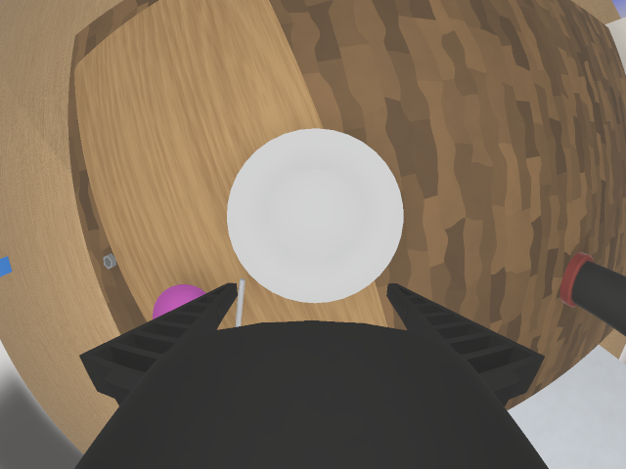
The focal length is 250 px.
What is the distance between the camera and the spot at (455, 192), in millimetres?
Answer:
About 225mm from the camera.
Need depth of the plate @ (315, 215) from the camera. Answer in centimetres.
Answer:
22.4cm.
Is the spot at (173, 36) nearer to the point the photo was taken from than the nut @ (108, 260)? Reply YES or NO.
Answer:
YES
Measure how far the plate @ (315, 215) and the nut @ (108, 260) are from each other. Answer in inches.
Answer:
roughly 10.2in
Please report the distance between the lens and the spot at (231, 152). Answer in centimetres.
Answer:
Roughly 21.5cm from the viewpoint.
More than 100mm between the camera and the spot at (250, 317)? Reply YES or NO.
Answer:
YES
